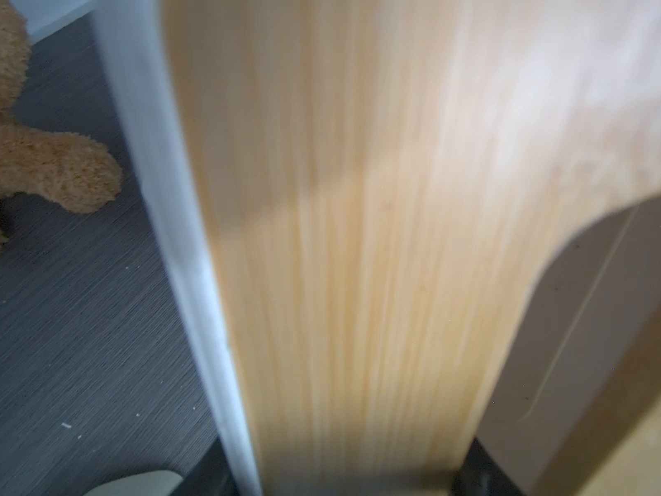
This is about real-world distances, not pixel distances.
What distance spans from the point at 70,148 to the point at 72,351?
0.207 metres

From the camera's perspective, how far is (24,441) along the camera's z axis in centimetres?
30.7

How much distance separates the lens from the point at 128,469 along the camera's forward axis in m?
0.316

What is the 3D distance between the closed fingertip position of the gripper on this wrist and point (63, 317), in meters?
0.385

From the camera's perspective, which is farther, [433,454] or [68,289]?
[68,289]

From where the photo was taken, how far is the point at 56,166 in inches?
10.62

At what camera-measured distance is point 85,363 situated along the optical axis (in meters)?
0.326

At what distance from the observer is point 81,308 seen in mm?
334

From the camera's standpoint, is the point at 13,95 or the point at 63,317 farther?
the point at 63,317

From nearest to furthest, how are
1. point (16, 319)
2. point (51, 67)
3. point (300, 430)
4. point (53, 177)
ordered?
point (300, 430) → point (53, 177) → point (16, 319) → point (51, 67)

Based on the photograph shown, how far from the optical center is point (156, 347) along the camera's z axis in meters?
0.339

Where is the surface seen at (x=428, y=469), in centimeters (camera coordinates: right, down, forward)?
(2.2, 4.5, 6.2)

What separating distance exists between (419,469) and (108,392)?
15.32 inches

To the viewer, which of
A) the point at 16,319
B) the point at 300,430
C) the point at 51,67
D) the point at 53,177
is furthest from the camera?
the point at 51,67

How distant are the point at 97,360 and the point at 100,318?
43 mm

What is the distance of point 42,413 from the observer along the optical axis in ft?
1.028

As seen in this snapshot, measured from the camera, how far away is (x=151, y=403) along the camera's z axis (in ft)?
1.080

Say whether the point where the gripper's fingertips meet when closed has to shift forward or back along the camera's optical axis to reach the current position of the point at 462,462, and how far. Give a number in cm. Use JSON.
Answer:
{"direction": "back", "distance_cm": 3.7}

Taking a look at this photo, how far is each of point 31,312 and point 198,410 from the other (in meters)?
0.212

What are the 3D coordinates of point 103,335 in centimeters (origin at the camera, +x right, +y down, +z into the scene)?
(-26.0, 9.4, 33.3)

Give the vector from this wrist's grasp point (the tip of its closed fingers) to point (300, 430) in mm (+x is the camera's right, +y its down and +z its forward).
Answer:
(-10, -14, -42)

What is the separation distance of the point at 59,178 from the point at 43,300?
0.485 feet

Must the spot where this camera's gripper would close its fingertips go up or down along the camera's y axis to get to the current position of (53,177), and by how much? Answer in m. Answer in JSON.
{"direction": "up", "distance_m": 0.110}

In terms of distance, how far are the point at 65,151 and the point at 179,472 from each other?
0.335 meters

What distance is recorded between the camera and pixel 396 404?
0.054 meters

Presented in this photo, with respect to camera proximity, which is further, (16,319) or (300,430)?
(16,319)

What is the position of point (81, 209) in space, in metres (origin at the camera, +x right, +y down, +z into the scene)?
(-0.254, -0.038, 0.294)
